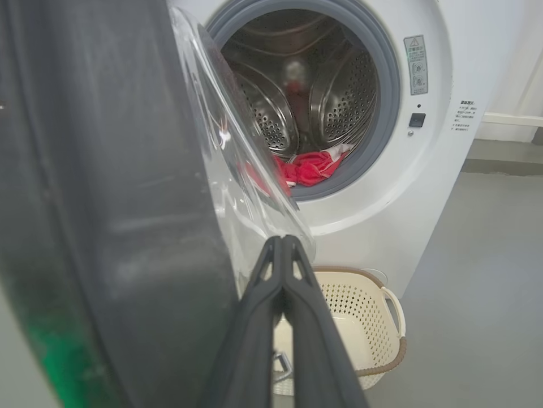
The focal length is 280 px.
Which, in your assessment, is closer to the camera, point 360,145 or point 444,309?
point 360,145

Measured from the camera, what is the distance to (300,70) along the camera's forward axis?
706mm

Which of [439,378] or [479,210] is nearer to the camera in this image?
[439,378]

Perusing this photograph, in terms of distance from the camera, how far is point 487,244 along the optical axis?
798 millimetres

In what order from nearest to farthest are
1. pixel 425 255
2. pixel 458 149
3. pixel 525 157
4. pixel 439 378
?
pixel 458 149, pixel 439 378, pixel 425 255, pixel 525 157

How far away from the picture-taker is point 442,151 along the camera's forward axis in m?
0.422

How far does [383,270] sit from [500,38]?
1.490 ft

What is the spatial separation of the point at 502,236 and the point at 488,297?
0.916ft

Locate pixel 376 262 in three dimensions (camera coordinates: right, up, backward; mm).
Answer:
(227, -125, -583)

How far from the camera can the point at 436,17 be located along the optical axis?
0.322 m

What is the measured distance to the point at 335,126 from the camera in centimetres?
74.8

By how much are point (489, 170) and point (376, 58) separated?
3.610 feet

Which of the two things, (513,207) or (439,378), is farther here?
(513,207)

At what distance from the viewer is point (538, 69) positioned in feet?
3.365

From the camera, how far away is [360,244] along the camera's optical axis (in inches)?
21.88

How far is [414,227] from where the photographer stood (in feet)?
1.700

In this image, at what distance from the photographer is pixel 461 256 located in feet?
2.511

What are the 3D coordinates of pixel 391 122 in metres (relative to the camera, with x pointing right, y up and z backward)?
(0.188, 0.127, -0.417)

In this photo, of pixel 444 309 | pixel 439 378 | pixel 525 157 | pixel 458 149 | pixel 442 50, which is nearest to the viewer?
pixel 442 50

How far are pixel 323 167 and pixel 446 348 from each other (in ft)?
1.544

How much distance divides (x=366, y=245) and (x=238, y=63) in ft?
1.757

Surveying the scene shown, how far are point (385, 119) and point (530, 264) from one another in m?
0.716

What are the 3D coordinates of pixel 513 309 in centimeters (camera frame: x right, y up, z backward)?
(59.0, -25.7, -63.2)
